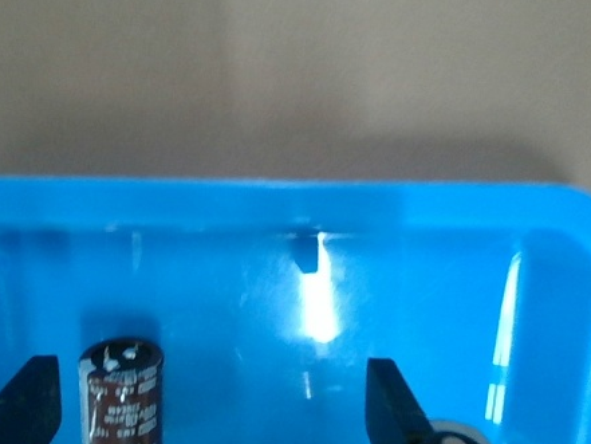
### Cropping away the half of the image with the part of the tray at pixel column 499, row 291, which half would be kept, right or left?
left

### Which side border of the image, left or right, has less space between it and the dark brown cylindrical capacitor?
left

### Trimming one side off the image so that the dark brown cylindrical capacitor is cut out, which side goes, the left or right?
left

